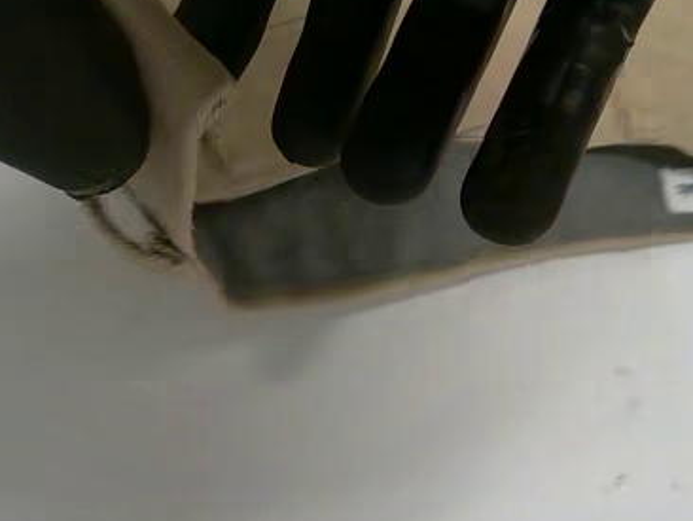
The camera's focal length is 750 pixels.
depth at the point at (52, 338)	174 millimetres
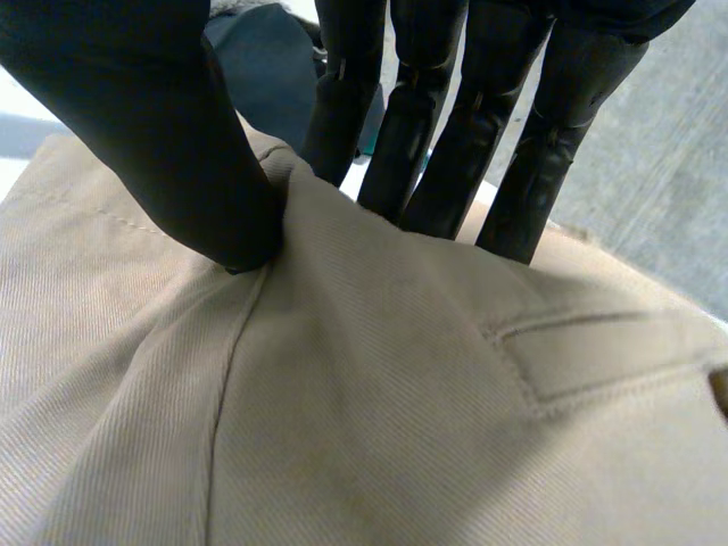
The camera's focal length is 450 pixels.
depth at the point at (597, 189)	581 millimetres
